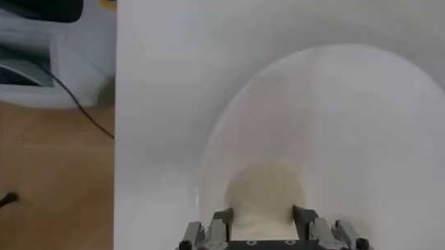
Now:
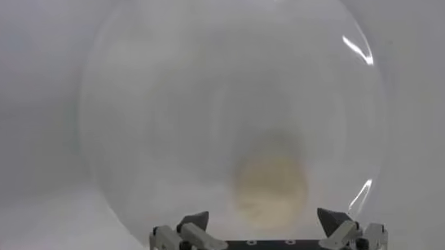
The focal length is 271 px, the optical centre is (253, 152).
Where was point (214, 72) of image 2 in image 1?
[311, 140]
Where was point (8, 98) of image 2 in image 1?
[147, 141]
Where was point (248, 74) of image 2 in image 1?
[341, 146]
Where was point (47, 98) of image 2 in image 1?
[174, 144]
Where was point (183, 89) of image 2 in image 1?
[282, 152]
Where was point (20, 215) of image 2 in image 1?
[135, 233]
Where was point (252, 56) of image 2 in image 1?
[347, 130]
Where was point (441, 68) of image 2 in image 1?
out of view
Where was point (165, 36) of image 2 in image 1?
[278, 106]
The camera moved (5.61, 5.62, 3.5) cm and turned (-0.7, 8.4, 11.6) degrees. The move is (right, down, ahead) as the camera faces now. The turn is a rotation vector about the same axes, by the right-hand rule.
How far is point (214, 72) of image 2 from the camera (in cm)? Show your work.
Match in image 1: (311, 140)
Lens distortion: small
Corrected for the turn = (311, 140) rotated by (0.7, -8.4, -11.6) degrees = (267, 130)
Disparity in y = 130 − 72 = 58 px
Pixels from centre = 130 − 152 = -22 px
Depth = (focal length × move down − pixels from centre × move ahead) / disparity = (271 × 5.62 − (-22) × 3.5) / 58 = (1523.02 − (-77)) / 58 = 1600.02 / 58 = 27.6 cm
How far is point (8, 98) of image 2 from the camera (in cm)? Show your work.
Match in image 1: (147, 141)
Lens distortion: small
Corrected for the turn = (147, 141) rotated by (0.7, -8.4, -11.6) degrees = (98, 164)
Disparity in x = 98 − 8 = 90 px
Pixels from centre = 98 − 253 = -155 px
Depth = (focal length × move right − pixels from centre × move ahead) / disparity = (271 × 5.61 − (-155) × 3.5) / 90 = (1520.31 − (-542.5)) / 90 = 2062.81 / 90 = 22.9 cm
